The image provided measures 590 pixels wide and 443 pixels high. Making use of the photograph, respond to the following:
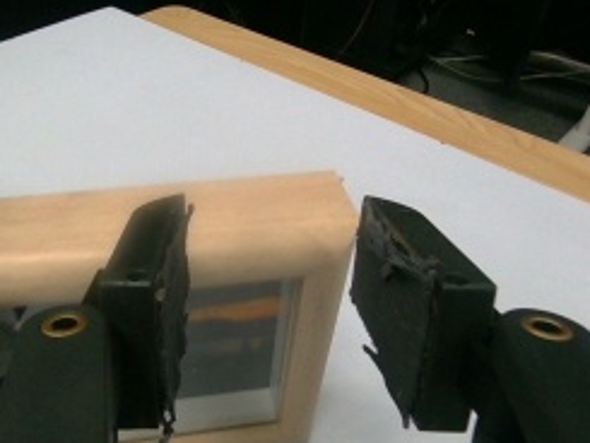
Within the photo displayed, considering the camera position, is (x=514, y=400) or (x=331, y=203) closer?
(x=514, y=400)

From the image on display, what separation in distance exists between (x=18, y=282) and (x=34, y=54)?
0.425 m

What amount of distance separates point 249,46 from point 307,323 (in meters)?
0.454

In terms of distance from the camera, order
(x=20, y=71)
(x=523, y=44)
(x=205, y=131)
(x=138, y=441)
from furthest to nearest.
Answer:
(x=523, y=44), (x=20, y=71), (x=205, y=131), (x=138, y=441)

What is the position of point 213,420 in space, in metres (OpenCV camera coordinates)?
(-0.031, 0.075, 0.195)

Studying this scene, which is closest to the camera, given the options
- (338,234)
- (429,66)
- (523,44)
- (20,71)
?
(338,234)

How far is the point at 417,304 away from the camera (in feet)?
0.268

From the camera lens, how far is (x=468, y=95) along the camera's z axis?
1810 millimetres

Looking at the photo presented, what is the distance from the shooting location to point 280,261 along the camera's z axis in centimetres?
14.2

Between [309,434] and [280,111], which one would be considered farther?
[280,111]

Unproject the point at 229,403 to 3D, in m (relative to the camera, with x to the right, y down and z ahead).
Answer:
(-0.024, 0.067, 0.192)

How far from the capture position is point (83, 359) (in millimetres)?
60

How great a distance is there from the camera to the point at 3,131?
1.215 ft

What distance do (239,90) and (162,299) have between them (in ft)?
1.290

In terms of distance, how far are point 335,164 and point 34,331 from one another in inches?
12.66

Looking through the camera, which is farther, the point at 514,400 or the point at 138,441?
the point at 138,441

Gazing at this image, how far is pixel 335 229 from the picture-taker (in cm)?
13.7

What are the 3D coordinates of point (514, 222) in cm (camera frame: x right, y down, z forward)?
(13.4, 0.1, 34.7)

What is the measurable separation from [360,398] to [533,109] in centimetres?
174.2

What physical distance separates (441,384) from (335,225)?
0.204 ft

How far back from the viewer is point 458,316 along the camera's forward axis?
0.077 meters

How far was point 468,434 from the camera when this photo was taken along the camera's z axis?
0.236 metres

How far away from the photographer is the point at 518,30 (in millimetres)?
1740
